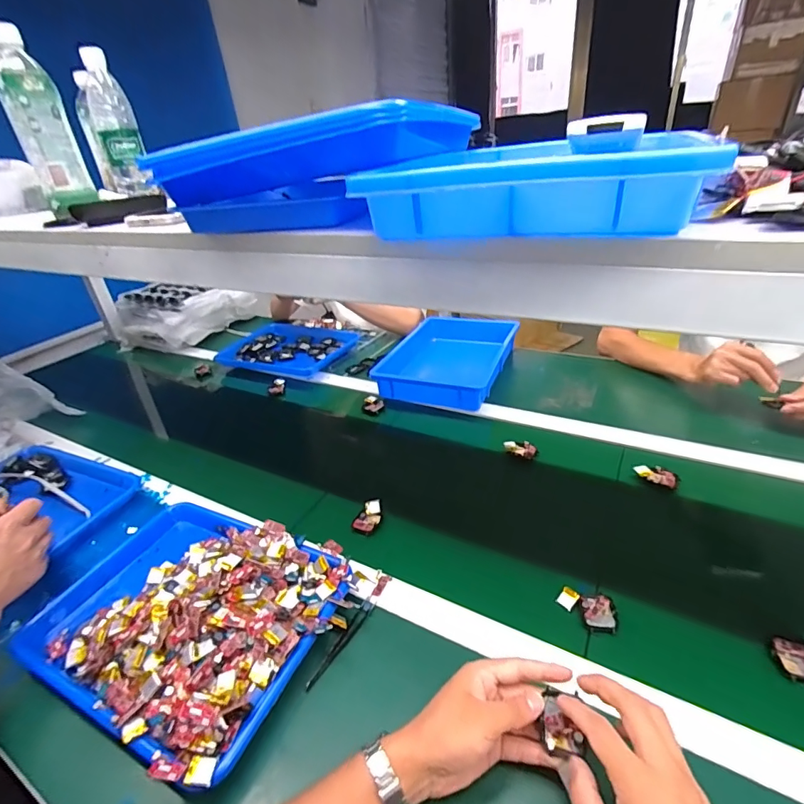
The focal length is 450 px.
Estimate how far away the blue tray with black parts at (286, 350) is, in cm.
120.1
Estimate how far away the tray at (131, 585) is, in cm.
53.6
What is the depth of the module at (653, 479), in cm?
67.6
